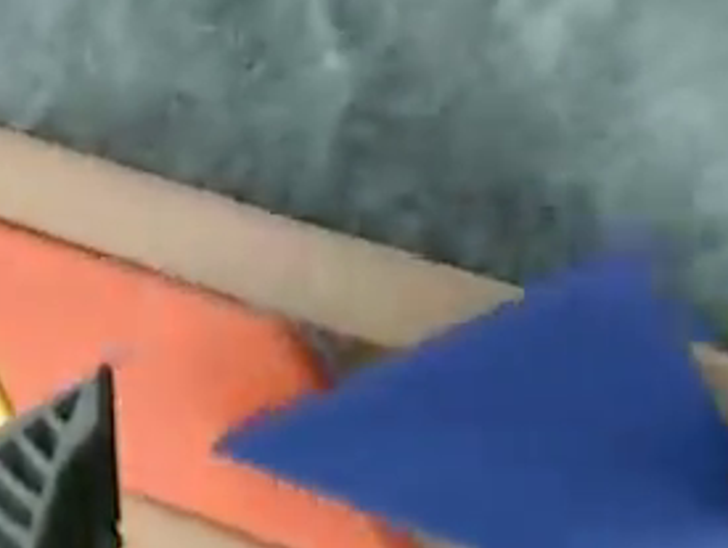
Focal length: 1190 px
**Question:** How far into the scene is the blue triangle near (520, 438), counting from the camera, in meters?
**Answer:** 0.128 m

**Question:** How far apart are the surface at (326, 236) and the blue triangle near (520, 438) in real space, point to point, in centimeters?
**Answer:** 3.1 cm

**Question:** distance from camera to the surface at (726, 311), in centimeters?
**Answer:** 13.4 cm

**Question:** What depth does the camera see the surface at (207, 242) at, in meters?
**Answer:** 0.140 m

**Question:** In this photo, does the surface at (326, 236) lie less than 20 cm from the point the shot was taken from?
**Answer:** yes

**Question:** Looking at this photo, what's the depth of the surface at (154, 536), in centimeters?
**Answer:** 14.7 cm

